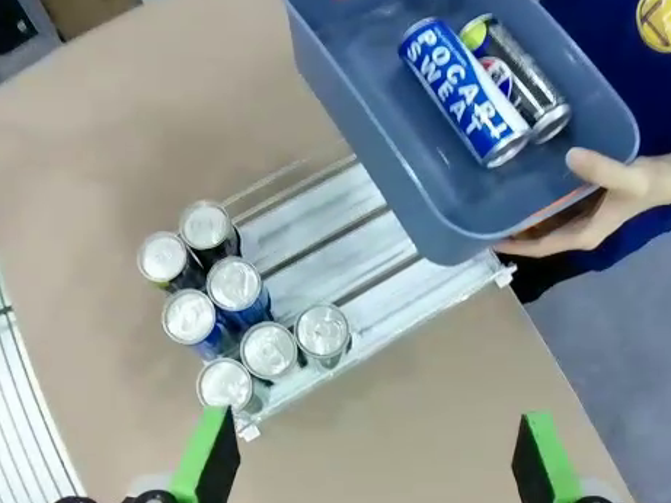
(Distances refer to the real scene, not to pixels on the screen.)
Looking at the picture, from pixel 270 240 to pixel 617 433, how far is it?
1.382 metres

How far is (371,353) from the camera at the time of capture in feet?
2.013

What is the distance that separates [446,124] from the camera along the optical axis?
0.451 m

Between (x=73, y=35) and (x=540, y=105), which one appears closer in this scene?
(x=540, y=105)

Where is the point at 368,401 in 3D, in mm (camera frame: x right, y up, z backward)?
(38, -176, -596)

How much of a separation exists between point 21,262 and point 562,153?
683 millimetres

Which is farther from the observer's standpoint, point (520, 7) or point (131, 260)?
point (131, 260)

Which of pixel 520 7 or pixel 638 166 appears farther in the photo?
pixel 520 7

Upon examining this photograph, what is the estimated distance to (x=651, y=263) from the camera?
1.610 m

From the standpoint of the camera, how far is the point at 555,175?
1.403 ft

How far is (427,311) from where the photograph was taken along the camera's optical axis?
0.624 metres

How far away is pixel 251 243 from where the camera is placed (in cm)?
64.9

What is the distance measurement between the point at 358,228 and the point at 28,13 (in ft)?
5.274

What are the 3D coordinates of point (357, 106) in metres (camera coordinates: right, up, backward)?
(0.015, 0.105, -0.370)

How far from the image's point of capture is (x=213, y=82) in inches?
28.84

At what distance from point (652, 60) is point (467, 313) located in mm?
367

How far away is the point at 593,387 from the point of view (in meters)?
1.480

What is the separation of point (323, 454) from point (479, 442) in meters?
0.186

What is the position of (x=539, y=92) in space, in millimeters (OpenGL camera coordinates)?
(168, 135, -403)

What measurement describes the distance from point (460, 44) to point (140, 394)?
0.522 m

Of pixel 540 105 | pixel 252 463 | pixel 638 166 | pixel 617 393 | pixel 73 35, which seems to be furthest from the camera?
pixel 73 35

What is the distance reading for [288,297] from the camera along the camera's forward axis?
2.062 ft

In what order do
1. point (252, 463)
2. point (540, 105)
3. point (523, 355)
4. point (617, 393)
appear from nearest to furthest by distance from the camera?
point (540, 105) → point (252, 463) → point (523, 355) → point (617, 393)
